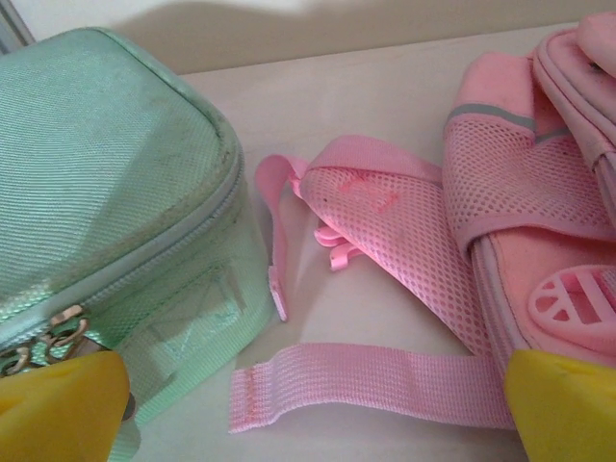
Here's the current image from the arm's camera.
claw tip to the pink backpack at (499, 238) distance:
104 millimeters
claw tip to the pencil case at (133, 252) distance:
63 millimeters
